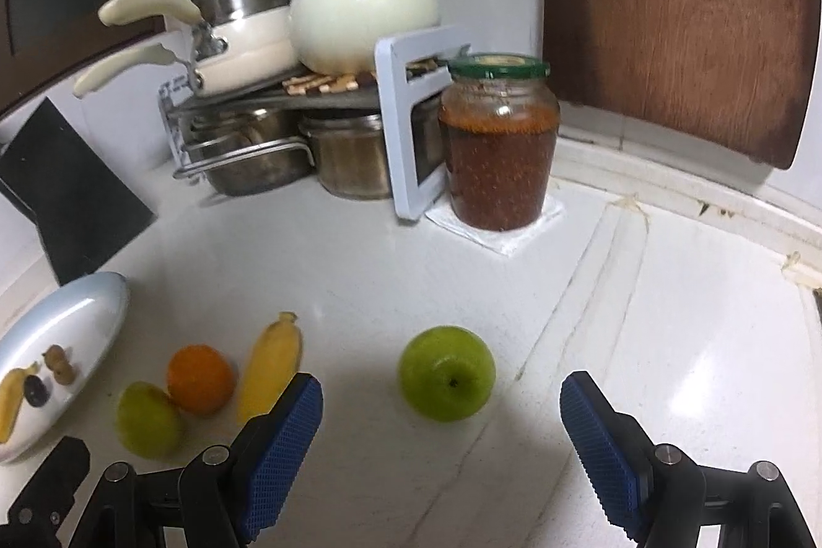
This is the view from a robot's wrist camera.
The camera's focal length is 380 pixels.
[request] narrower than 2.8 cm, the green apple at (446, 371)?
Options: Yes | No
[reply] No
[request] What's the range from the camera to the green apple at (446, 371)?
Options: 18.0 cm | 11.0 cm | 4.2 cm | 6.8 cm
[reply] 18.0 cm
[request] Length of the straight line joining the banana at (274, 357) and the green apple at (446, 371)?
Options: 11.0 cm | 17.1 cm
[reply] 11.0 cm
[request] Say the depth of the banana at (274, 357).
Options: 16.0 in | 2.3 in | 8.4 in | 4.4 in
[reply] 8.4 in
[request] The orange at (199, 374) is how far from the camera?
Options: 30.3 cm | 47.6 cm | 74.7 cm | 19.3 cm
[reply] 19.3 cm
